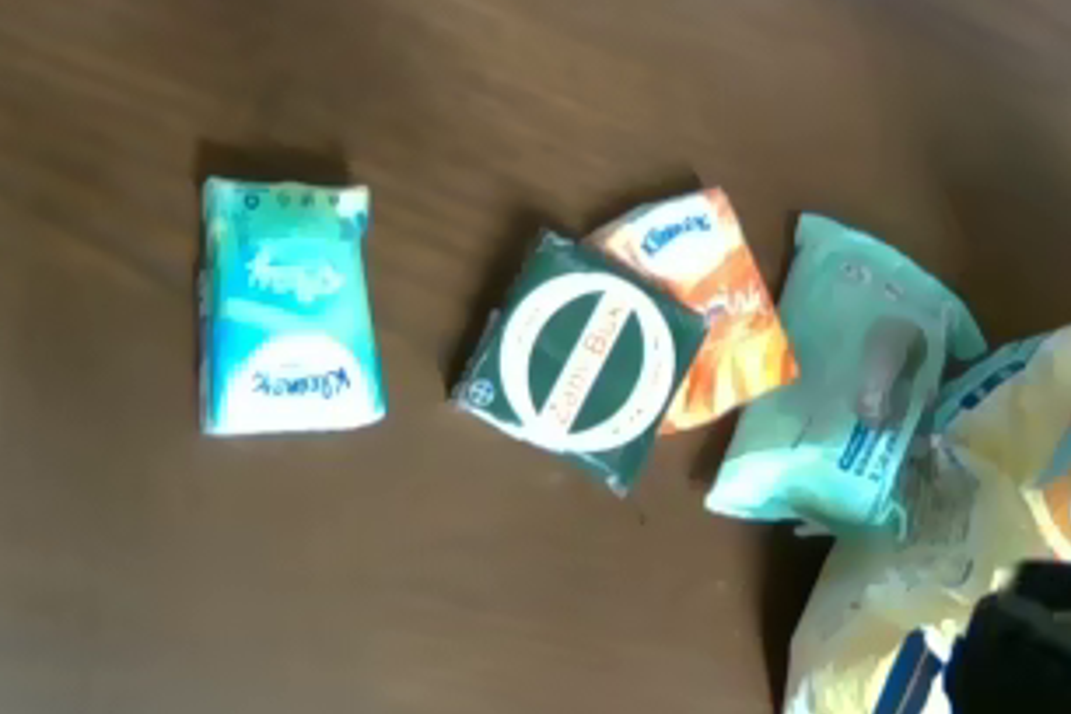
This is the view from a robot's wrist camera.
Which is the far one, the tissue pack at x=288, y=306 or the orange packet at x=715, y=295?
orange packet
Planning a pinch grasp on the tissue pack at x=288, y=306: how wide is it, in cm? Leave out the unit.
5.0
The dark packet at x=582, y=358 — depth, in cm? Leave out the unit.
35.7
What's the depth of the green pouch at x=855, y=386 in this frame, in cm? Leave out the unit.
39.1
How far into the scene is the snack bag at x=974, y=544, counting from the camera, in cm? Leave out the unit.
36.6
